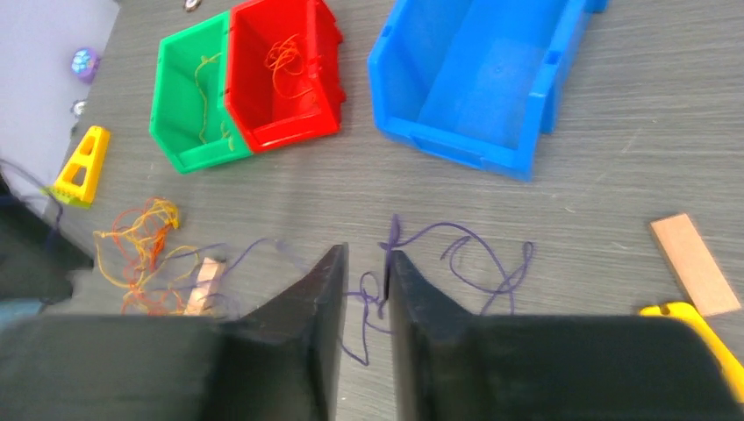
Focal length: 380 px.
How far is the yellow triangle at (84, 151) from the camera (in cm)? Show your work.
Real span ~ 12.7 cm
Opposite edges: (72, 197), (91, 126)
Span in pixels = sqrt((91 - 72)**2 + (197 - 126)**2) = 73 px
Distance from the camera = focal length * real span / span in pixels = 380 * 12.7 / 73 = 66.1 cm
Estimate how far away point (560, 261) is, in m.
0.331
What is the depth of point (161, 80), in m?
0.492
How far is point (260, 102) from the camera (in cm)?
48.1
